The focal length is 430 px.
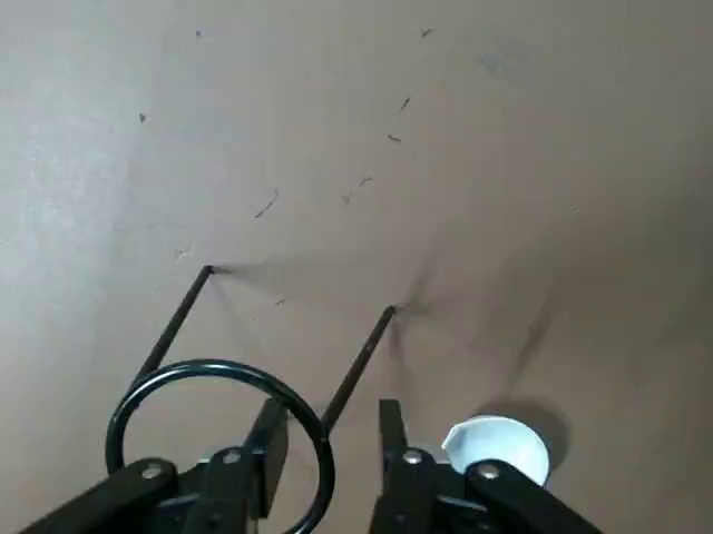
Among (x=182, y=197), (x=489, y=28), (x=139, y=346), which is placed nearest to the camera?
(x=489, y=28)

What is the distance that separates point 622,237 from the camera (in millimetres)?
241

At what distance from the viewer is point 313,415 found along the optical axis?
5.70 inches

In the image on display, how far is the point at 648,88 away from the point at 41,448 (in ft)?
1.441

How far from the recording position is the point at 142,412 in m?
0.287

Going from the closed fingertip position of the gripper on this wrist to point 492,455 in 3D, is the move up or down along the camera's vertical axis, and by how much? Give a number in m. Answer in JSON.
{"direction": "down", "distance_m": 0.062}

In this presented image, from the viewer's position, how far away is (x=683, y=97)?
0.729ft

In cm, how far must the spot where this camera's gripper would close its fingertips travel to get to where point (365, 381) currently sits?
11.8

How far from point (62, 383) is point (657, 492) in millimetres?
398

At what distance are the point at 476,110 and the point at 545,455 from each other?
201mm

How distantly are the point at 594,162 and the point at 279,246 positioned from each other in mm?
182

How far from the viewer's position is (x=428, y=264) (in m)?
0.252

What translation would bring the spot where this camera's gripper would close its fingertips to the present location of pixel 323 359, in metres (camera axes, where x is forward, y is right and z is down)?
(0.114, -0.013, 0.002)

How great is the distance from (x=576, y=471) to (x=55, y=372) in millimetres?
349

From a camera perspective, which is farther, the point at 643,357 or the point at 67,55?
the point at 643,357

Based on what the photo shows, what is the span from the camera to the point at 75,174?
251 mm

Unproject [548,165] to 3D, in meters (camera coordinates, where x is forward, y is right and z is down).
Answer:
(0.234, 0.104, -0.057)

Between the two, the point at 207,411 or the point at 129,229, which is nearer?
the point at 129,229

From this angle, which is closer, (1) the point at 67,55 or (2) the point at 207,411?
(1) the point at 67,55

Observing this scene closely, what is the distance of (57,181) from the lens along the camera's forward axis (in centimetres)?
25.3

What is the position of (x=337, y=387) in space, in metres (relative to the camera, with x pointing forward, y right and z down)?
(0.274, -0.013, 0.076)

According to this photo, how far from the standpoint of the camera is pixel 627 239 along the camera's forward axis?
24.1 cm

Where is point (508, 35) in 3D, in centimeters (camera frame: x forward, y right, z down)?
(22.0, 7.7, -12.1)

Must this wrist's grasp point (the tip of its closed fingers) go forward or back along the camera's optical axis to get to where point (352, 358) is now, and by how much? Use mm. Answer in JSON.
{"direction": "forward", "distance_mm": 113}

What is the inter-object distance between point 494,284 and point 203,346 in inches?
7.22

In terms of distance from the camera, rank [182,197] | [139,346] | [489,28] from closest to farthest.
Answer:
[489,28] < [182,197] < [139,346]

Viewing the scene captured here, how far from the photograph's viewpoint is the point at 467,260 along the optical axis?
0.250 metres
